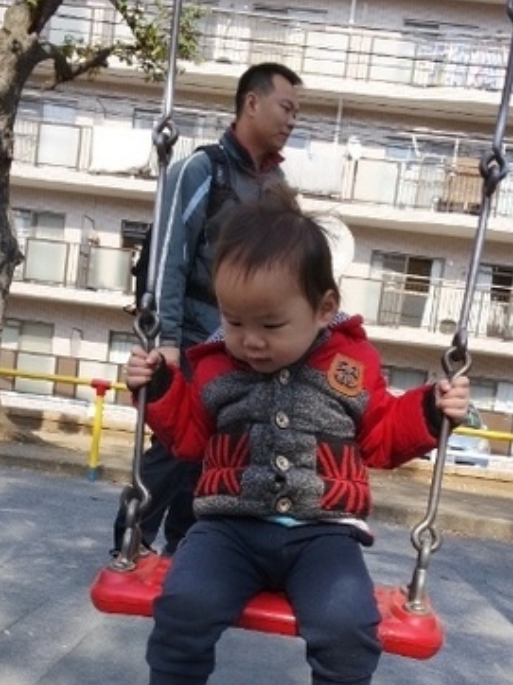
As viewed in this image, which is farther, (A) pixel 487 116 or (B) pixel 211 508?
(A) pixel 487 116

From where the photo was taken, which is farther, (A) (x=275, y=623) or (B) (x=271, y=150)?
(B) (x=271, y=150)

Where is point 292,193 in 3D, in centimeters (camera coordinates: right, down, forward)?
(8, -32, 195)

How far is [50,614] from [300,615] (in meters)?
1.75

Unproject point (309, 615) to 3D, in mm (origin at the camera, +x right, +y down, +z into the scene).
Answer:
(93, 479, 1494)

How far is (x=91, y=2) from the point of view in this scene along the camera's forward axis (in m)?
15.6

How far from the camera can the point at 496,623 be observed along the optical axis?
373cm

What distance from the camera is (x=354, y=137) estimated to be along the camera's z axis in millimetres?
15701

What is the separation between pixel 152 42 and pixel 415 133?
25.7 feet

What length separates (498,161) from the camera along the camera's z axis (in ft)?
6.15

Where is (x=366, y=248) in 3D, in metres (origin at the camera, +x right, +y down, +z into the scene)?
(1.98, -1.67, 15.91)

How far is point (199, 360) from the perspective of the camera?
1823 millimetres

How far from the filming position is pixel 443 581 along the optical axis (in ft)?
14.8

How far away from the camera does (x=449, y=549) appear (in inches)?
227

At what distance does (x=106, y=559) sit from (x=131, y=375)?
8.23 ft

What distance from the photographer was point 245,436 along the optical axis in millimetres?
1684

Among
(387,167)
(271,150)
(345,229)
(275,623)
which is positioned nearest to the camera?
(275,623)

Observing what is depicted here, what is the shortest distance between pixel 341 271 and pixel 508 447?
13.2 meters

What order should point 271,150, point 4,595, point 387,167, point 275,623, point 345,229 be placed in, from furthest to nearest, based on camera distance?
point 387,167 > point 4,595 > point 271,150 > point 345,229 > point 275,623

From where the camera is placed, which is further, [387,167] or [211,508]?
[387,167]

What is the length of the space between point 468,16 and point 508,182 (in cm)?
294

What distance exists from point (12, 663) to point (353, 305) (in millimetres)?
13513

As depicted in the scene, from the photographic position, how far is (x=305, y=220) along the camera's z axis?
1.63 meters
